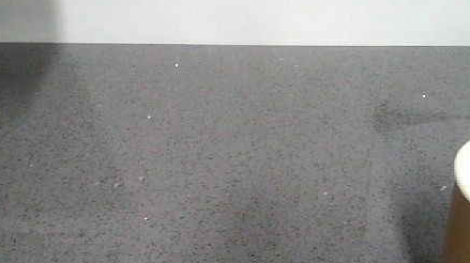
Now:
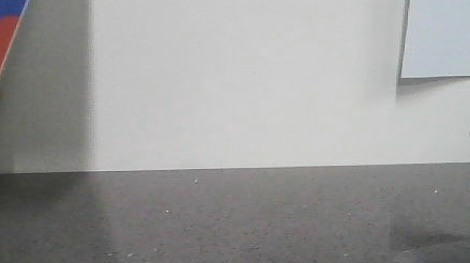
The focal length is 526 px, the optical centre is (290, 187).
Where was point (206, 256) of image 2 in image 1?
[190, 190]
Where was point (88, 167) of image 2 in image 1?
[60, 37]
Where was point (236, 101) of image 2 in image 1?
out of view
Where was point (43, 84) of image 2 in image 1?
out of view
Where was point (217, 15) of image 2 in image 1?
out of view
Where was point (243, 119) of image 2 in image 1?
out of view
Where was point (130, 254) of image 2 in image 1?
[116, 185]
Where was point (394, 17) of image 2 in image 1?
out of view
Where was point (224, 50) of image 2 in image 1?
out of view
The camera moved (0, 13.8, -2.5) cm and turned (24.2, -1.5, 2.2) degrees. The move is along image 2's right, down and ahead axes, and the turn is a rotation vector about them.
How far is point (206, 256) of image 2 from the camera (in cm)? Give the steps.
Match in image 1: (190, 190)
Lens distortion: small
With the camera's turn undone = (190, 190) rotated by (-24.2, 1.5, -2.2) degrees = (200, 431)
Shift in y = 431 - 256 = 175 px
Pixels from centre = 431 - 187 = 244 px
Depth = (focal length * move down - pixels from centre * move ahead) / shift = (526 * 13.8 - 244 * (-2.5)) / 175 = (7258.8 - (-610)) / 175 = 7868.8 / 175 = 45.0 cm
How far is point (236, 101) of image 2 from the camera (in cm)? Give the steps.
Match in image 1: out of view, so can't triangulate
Depth ≈ 67.3 cm
